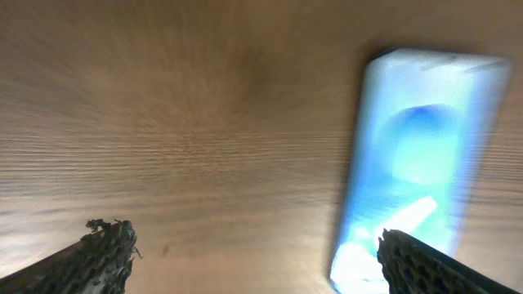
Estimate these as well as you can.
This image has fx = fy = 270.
From the tips of the fingers, how far is it to the phone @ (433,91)? (in m) A rough figure will do. Answer in a sentence. -> Measured from the fingertips, the phone is 0.13 m away.
